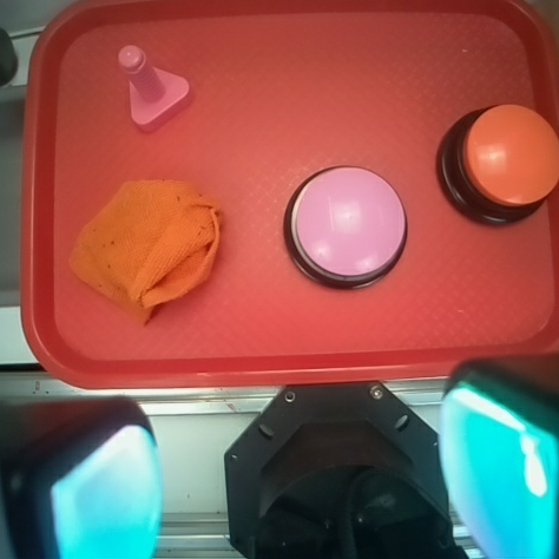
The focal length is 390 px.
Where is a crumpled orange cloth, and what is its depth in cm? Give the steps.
Position in the image: (146, 245)
Edge pixels: (105, 296), (200, 192)
Size in pixels = sqrt((200 - 105)^2 + (296 - 192)^2) = 141 px
Physical size ≈ 9.8 cm
Distance = focal length * physical size / size in pixels = 390 * 9.8 / 141 = 27.1 cm
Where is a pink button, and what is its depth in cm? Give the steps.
Position in the image: (347, 222)
Edge pixels: (346, 166), (346, 288)
Size in pixels = 288 - 166 = 122 px
Physical size ≈ 8.1 cm
Distance = focal length * physical size / size in pixels = 390 * 8.1 / 122 = 25.9 cm
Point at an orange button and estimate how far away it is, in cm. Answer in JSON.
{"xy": [508, 160], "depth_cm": 25.6}
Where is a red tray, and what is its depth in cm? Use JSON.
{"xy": [298, 357], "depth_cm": 27.9}
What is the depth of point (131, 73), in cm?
25.1
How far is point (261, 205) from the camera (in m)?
0.28
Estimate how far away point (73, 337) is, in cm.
27.6
